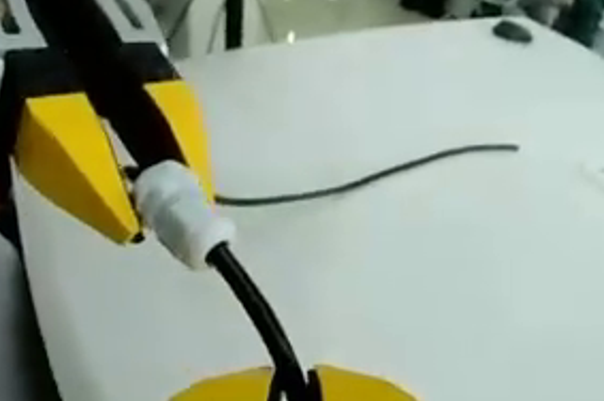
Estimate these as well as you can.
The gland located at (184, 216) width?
Maybe 1.9 cm.
